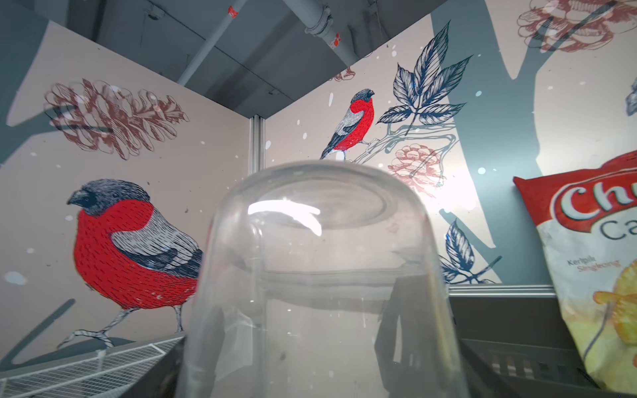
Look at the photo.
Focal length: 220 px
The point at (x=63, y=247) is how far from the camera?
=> 15.0 inches.
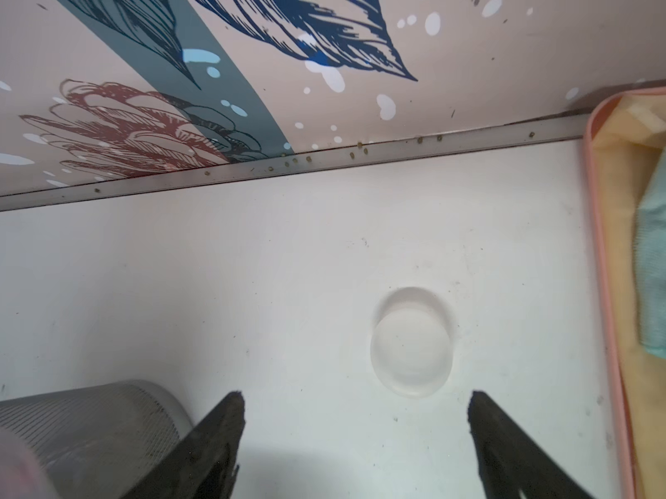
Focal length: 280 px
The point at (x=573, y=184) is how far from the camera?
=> 8.6 inches.
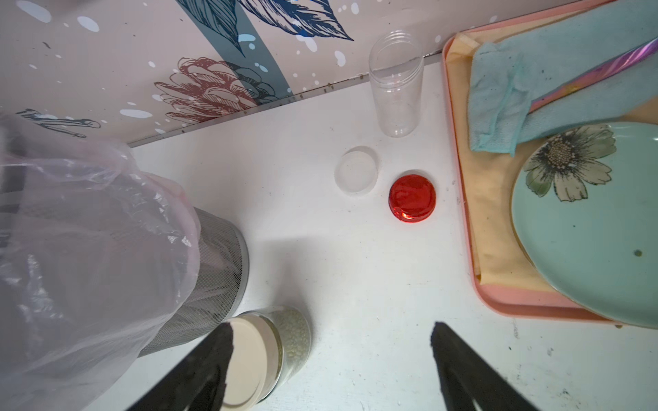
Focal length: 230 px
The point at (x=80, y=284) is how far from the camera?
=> 6.3 inches.
